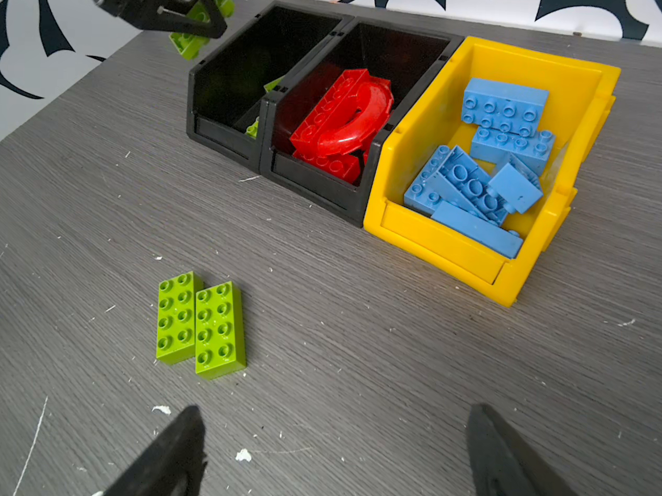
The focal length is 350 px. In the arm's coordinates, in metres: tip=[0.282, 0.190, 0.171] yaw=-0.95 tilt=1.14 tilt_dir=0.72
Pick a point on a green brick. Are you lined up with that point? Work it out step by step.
Green brick: pixel (219, 301)
Where the gripper would land if lowered straight down: (391, 475)
Offset right in the image ≈ -0.125 m
Offset up in the image ≈ 0.112 m
Image right, in the arm's axes = (cos(yaw), sin(yaw)) = (cos(-0.95), sin(-0.95)) = (0.582, -0.813)
Image up, in the arm's axes = (-sin(yaw), cos(yaw)) = (0.813, 0.582)
Move = offset right × image right + offset up × image up = -0.125 × (0.582, -0.813) + 0.112 × (0.813, 0.582) = (0.018, 0.167) m
Target = tip + move = (0.282, 0.190) + (0.018, 0.167) = (0.300, 0.357) m
Distance to move = √(0.018² + 0.167²) = 0.168 m
Lined up (within 0.02 m)? 0.168 ≥ 0.02, so no
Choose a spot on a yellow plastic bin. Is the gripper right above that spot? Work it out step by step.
Yellow plastic bin: pixel (578, 83)
Where the gripper would land if lowered straight down: (391, 475)
Offset right in the image ≈ 0.177 m
Offset up in the image ≈ 0.226 m
Image right, in the arm's axes = (cos(yaw), sin(yaw)) = (cos(-0.95), sin(-0.95)) = (0.582, -0.813)
Image up, in the arm's axes = (-sin(yaw), cos(yaw)) = (0.813, 0.582)
Move = offset right × image right + offset up × image up = 0.177 × (0.582, -0.813) + 0.226 × (0.813, 0.582) = (0.287, -0.012) m
Target = tip + move = (0.282, 0.190) + (0.287, -0.012) = (0.569, 0.178) m
Distance to move = √(0.287² + (-0.012)²) = 0.287 m
Lined up (within 0.02 m)? 0.287 ≥ 0.02, so no
